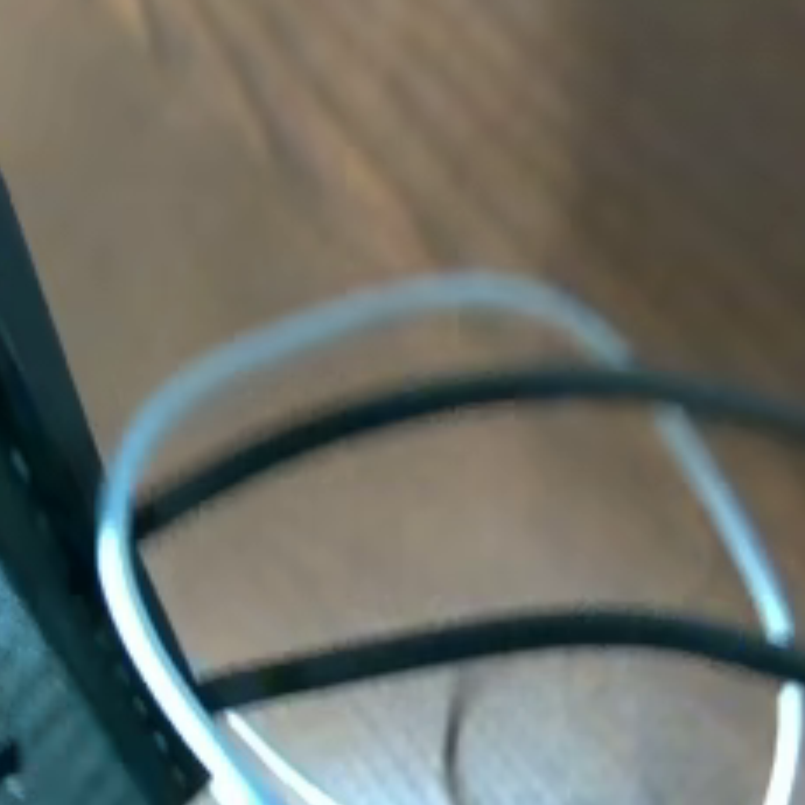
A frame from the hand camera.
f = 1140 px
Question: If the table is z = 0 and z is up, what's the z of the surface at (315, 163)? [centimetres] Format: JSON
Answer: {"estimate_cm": 0.0}

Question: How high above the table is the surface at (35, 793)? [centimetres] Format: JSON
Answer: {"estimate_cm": 15.4}

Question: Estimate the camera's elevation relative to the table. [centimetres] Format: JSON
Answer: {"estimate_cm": 23.8}

